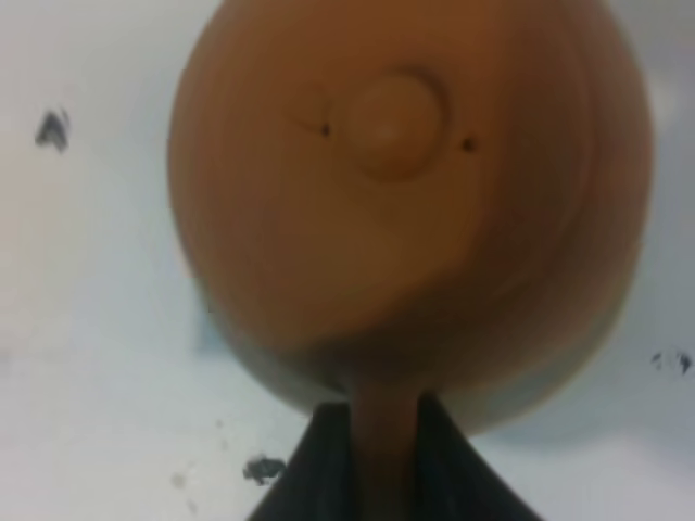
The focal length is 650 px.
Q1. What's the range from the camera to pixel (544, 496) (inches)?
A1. 6.8

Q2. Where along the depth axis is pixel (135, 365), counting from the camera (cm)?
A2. 17.5

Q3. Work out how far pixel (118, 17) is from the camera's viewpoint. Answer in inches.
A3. 6.8

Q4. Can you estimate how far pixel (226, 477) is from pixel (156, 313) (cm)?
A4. 4.7

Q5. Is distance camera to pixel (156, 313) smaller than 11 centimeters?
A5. No.

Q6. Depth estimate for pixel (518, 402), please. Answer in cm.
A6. 16.8

